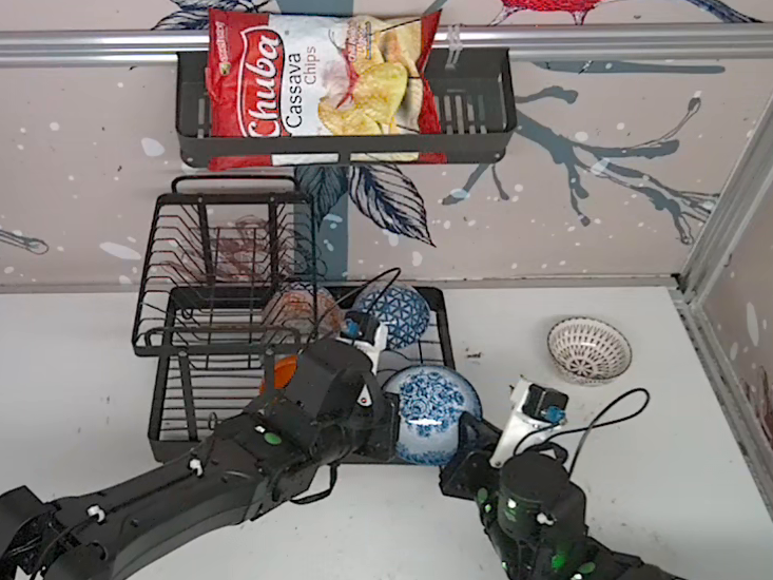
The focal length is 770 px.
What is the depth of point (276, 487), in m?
0.649
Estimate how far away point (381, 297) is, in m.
1.155
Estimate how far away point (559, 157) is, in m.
1.131
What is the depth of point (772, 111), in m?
1.044
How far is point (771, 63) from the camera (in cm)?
101.0
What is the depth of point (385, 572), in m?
0.928
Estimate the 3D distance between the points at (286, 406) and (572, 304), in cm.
72.2
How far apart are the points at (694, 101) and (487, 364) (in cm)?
45.8
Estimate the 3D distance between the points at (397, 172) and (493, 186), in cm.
15.2
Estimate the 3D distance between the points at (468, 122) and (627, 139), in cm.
29.8
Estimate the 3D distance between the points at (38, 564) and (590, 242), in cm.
102.4
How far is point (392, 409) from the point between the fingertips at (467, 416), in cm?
13.4
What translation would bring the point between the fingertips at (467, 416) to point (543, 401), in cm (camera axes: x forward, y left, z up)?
-13.4, -4.1, 2.5
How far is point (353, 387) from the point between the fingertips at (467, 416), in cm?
22.8
